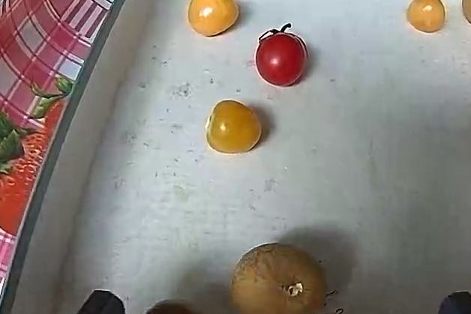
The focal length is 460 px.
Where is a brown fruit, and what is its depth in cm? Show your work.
Position in the image: (277, 285)
Endpoints: (230, 289), (326, 281)
Size in pixels = sqrt((326 - 230)^2 + (289 - 281)^2) = 96 px
True size ≈ 2.8 cm
Distance from the camera = focal length * true size / size in pixels = 460 * 2.8 / 96 = 13.4 cm
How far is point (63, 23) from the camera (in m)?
0.200
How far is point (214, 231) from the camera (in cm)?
16.0
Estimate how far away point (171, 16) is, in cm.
22.7
